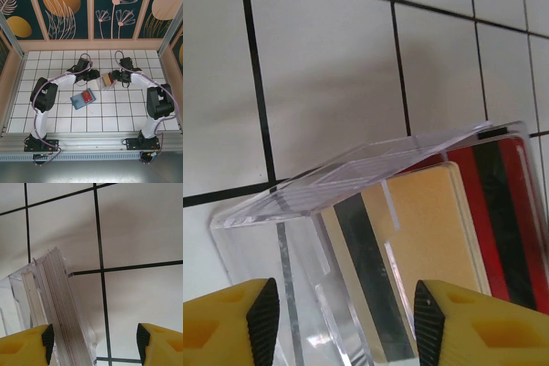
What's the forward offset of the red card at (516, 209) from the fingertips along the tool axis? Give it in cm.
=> 5.8 cm
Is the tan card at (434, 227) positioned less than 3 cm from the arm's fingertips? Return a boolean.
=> false
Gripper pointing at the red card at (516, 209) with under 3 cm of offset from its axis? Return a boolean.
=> false
